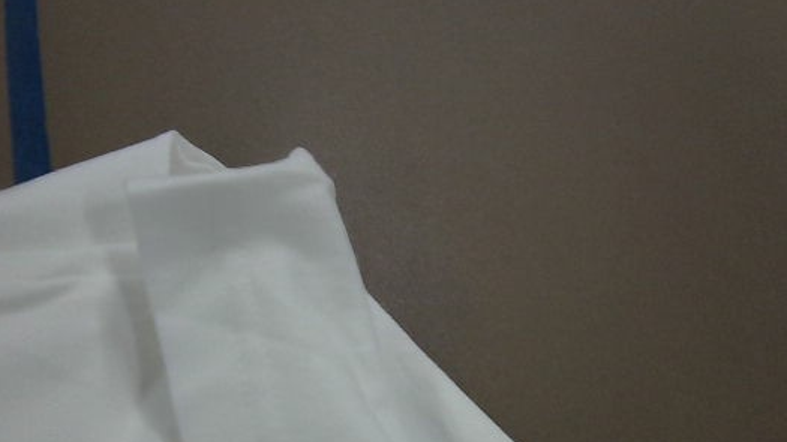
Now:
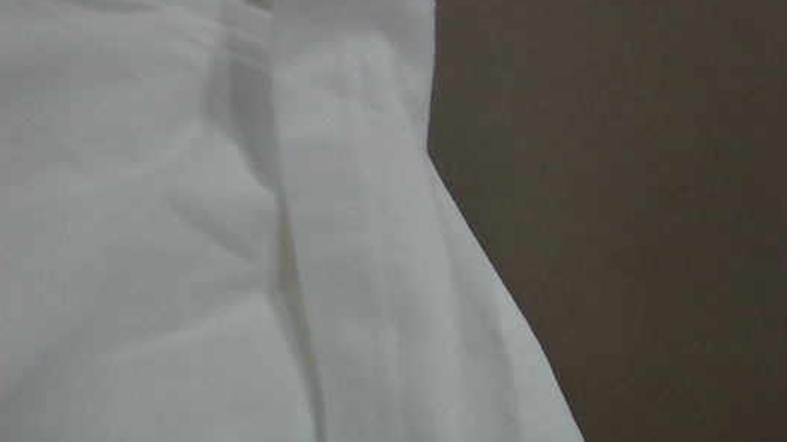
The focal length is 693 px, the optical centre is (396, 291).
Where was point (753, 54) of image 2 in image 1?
[761, 90]
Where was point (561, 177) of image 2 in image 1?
[609, 292]
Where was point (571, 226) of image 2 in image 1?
[635, 344]
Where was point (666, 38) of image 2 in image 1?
[670, 103]
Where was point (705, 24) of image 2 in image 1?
[704, 75]
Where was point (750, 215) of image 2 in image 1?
out of view
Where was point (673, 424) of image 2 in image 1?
out of view
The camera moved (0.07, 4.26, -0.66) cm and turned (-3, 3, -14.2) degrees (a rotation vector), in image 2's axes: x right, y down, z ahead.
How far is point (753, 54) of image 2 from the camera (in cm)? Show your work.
Same point in image 1: (761, 90)
Lens distortion: small
Corrected for the turn = (761, 90) rotated by (3, -3, 14.2) degrees = (762, 147)
Shift in y = 147 - 54 = 93 px
Pixels from centre = 147 - 291 = -144 px
Depth = (focal length * move down - pixels from centre * move ahead) / shift = (693 * 4.26 - (-144) * (-0.66)) / 93 = (2952.18 - 95.04) / 93 = 2857.14 / 93 = 30.7 cm
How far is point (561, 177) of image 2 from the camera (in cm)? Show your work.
Same point in image 1: (609, 292)
Lens distortion: small
Corrected for the turn = (609, 292) rotated by (3, -3, 14.2) degrees = (568, 303)
Shift in y = 303 - 177 = 126 px
Pixels from centre = 303 - 291 = 12 px
Depth = (focal length * move down - pixels from centre * move ahead) / shift = (693 * 4.26 - 12 * (-0.66)) / 126 = (2952.18 - (-7.92)) / 126 = 2960.1 / 126 = 23.5 cm
